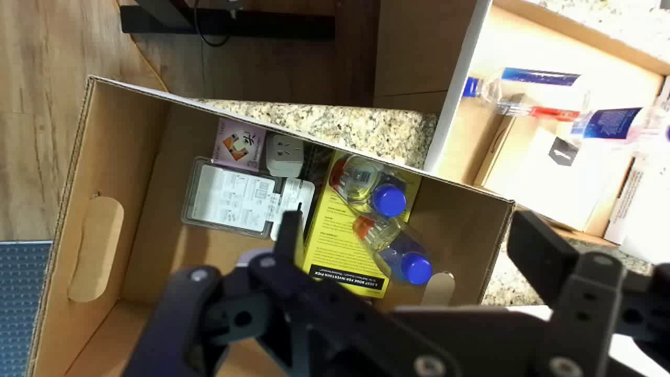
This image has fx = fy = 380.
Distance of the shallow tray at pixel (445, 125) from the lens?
It's 0.597 m away.
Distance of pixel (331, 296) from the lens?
It's 0.092 m away.
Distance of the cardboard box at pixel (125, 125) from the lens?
It's 0.357 m away.
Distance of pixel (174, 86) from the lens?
It's 1.325 m away.
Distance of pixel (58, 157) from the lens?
It's 1.301 m away.
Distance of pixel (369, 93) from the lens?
It's 1.455 m away.
